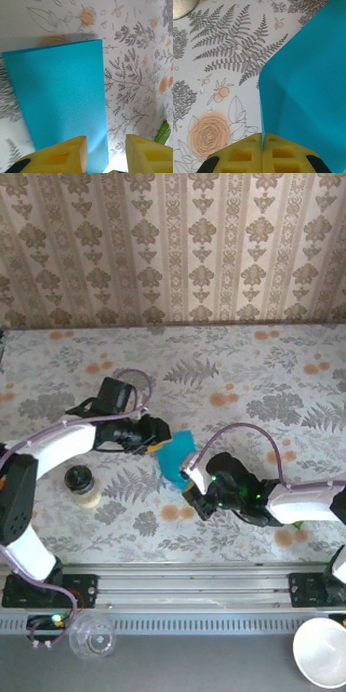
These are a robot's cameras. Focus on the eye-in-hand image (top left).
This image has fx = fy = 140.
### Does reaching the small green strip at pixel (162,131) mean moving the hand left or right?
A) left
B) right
B)

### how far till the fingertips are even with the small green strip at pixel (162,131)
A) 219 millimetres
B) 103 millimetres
A)

